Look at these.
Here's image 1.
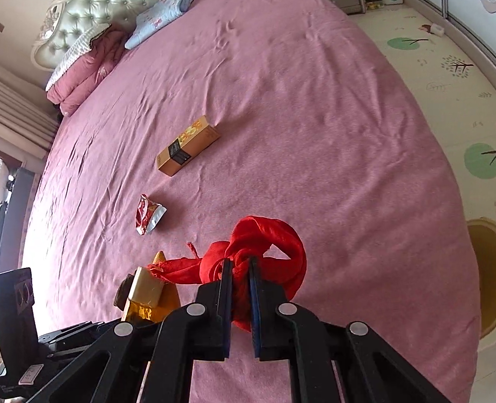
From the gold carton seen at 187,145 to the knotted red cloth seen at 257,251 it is 30.4 cm.
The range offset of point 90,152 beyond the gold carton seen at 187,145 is 33.0 cm.
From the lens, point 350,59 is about 33.3 cm away.
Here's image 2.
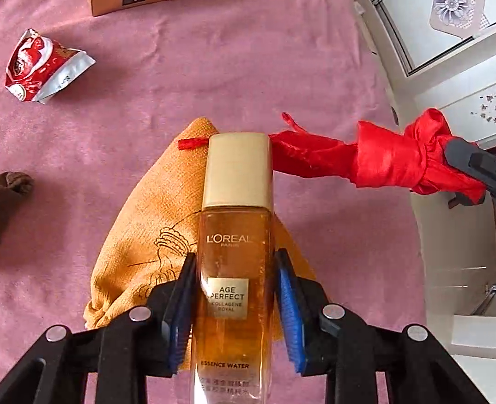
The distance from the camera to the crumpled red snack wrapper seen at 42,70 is 17.2 cm.
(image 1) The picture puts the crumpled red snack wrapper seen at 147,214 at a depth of 38.1 cm.
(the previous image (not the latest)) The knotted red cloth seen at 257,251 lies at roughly 12.9 cm from the camera.
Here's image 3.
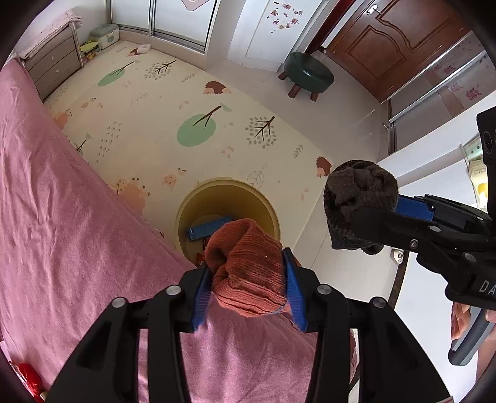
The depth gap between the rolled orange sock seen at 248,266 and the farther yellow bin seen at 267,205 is 44.5 cm.
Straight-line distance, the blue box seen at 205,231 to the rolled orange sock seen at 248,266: 61.0 cm.
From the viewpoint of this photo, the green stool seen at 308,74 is 89.6 cm away.
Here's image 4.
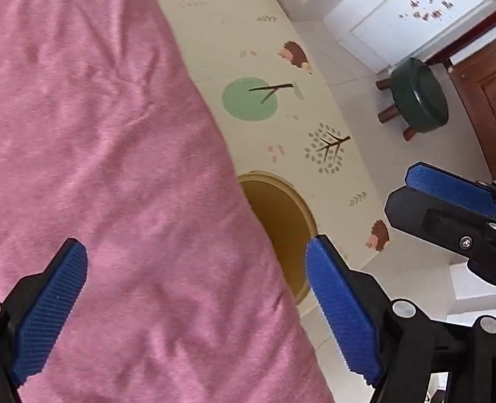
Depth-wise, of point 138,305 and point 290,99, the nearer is point 138,305.
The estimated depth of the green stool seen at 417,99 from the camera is 123.0 cm.
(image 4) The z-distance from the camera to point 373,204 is 123.2 cm.
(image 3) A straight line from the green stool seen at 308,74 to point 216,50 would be 57.7 cm long.
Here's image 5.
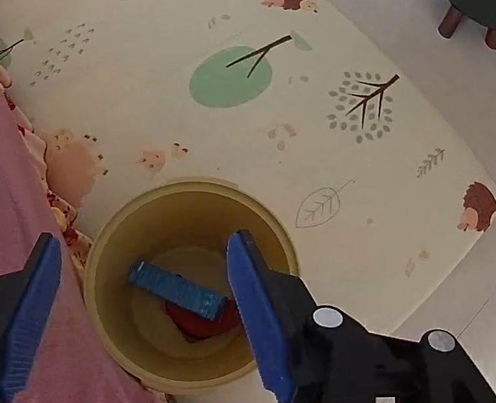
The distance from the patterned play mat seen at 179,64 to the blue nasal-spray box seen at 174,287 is 54.2 cm.
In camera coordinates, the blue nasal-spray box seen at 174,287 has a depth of 67.2 cm.
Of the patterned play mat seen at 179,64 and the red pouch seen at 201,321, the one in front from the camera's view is the red pouch.
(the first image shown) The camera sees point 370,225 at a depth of 24.5 cm.
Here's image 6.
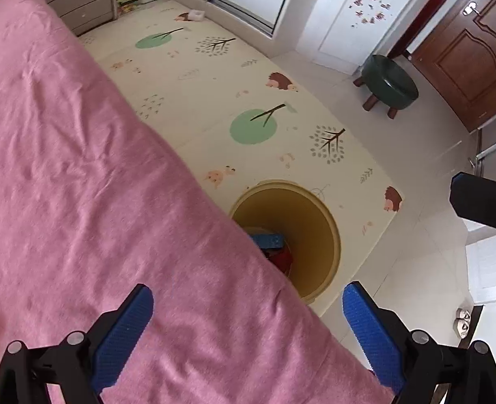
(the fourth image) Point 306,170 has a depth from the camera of 109.2 cm.
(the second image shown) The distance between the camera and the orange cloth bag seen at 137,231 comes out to 13.1 cm.
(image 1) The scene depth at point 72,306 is 46.9 cm.
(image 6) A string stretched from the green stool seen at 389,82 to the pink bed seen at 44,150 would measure 134.4 cm.
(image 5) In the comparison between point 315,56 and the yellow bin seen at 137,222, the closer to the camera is the yellow bin seen at 137,222.
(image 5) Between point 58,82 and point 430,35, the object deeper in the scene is point 430,35.
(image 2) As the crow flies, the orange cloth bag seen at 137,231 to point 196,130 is 6.1 cm.
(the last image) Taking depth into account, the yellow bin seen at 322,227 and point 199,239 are 42.5 cm apart.
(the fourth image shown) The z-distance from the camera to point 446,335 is 7.6 cm.
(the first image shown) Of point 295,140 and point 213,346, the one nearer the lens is point 213,346.
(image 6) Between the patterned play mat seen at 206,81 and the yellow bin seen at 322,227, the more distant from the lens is the patterned play mat.
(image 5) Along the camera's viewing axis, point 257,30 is 98.4 cm out.
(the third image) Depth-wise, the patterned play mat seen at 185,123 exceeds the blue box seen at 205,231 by 13.6 cm.
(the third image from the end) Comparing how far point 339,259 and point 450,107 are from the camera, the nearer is point 339,259.
